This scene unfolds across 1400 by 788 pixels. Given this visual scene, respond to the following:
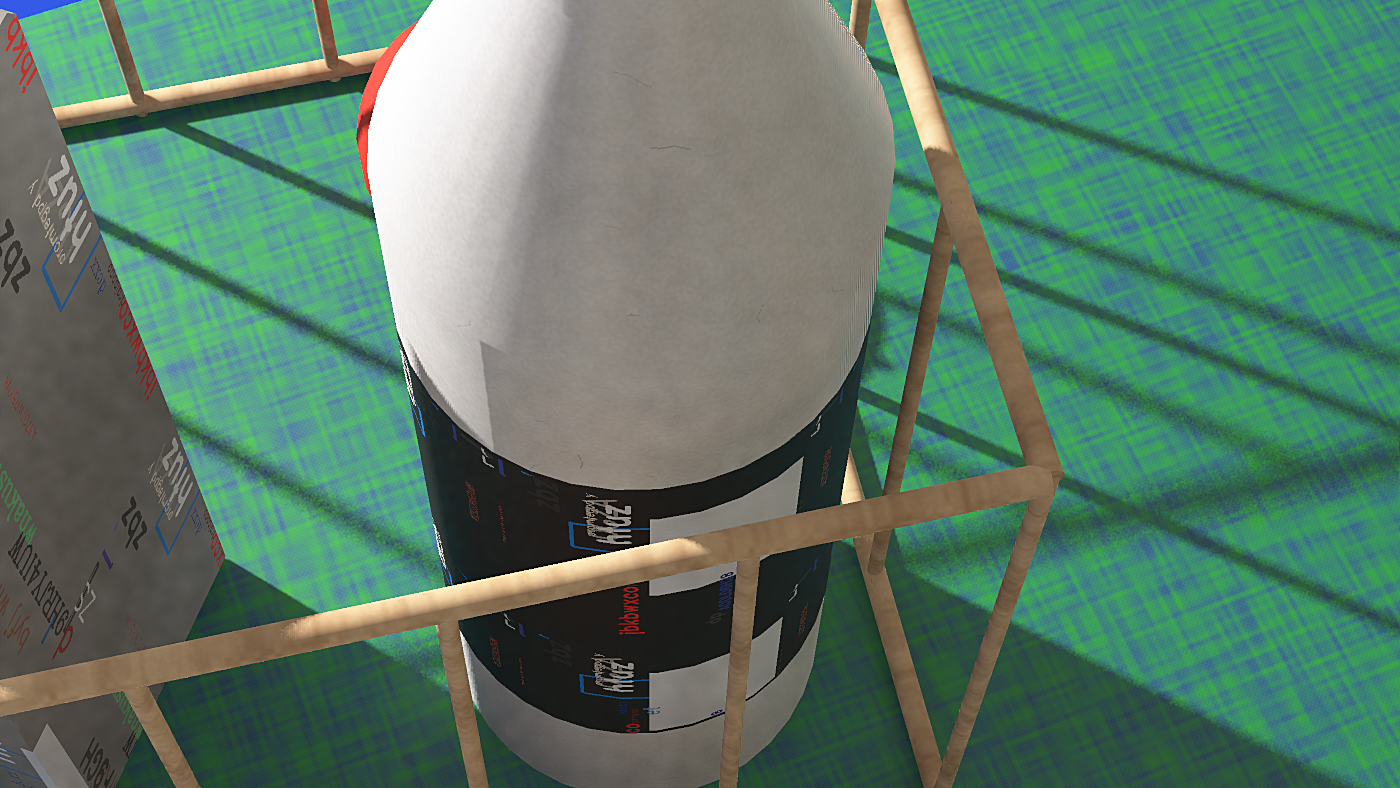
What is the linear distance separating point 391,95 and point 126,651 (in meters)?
0.178

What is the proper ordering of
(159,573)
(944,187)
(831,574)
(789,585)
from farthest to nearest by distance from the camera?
(831,574), (159,573), (789,585), (944,187)

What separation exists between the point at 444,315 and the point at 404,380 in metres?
0.206

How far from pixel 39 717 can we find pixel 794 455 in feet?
0.518

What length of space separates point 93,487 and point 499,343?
0.425 ft

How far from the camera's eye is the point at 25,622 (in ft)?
1.397

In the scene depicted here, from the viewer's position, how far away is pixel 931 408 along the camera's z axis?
54.5cm

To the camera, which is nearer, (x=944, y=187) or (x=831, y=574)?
(x=944, y=187)

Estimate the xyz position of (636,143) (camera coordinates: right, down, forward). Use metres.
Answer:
(-0.008, -0.032, 0.312)

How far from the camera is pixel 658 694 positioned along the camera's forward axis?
44.9 centimetres

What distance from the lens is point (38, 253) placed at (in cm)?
38.3

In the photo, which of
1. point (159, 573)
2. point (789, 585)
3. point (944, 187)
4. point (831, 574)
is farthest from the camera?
point (831, 574)

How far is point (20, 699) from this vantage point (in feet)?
1.127

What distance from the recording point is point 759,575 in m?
0.415

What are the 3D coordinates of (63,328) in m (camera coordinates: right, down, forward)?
(-0.104, -0.011, 0.402)

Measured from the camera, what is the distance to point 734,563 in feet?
1.324

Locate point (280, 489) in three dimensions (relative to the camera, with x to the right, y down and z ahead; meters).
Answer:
(-0.091, 0.021, 0.533)

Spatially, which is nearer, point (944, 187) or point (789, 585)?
point (944, 187)

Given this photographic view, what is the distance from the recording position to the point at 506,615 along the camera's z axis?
1.421 ft

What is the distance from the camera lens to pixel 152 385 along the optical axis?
45.0 cm

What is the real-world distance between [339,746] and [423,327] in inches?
6.96

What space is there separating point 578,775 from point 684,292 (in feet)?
0.627

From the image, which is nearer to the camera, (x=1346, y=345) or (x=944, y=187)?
(x=944, y=187)
